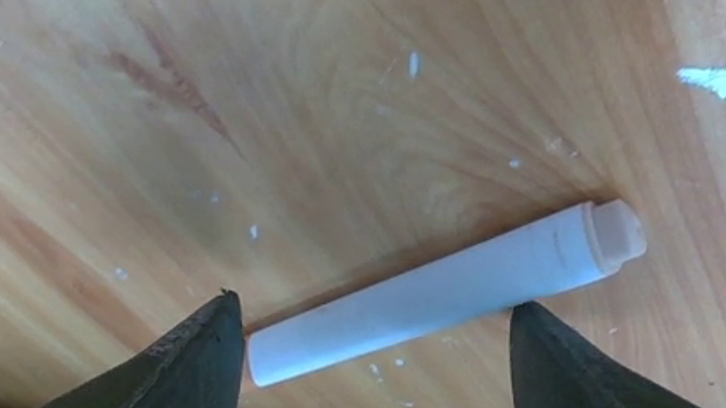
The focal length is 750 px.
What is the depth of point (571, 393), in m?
0.101
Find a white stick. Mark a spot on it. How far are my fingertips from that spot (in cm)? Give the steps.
Where the fingertips would meet: pixel (376, 309), depth ≈ 14.9 cm
White stick: pixel (441, 294), depth ≈ 14.5 cm
Forward = object depth - fingertip depth = 14.5 - 14.9 = -0.4 cm
Right of the fingertips ≈ 1.3 cm
Down from the fingertips ≈ -0.3 cm
Distance = sqrt(forward^2 + right^2 + down^2) = sqrt((-0.4)^2 + 1.3^2 + (-0.3)^2) = 1.4 cm
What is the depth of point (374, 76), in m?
0.120
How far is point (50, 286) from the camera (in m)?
0.183
